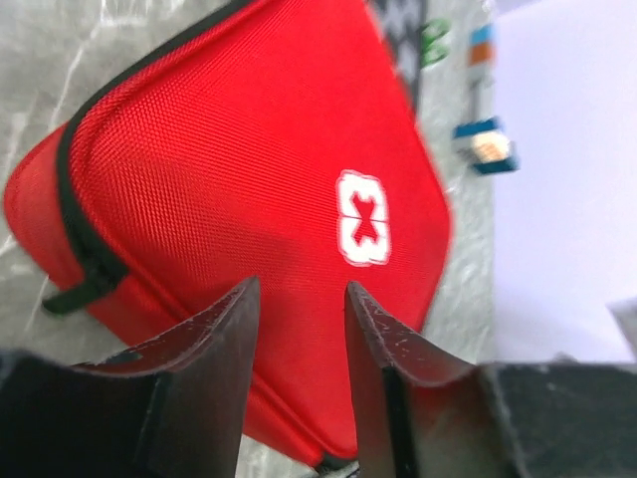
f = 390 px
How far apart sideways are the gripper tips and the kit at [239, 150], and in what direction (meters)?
left: 0.028m
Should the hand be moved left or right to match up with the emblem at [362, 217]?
right
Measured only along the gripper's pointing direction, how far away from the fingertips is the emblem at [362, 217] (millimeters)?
79mm
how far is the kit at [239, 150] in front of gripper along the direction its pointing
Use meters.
0.055m
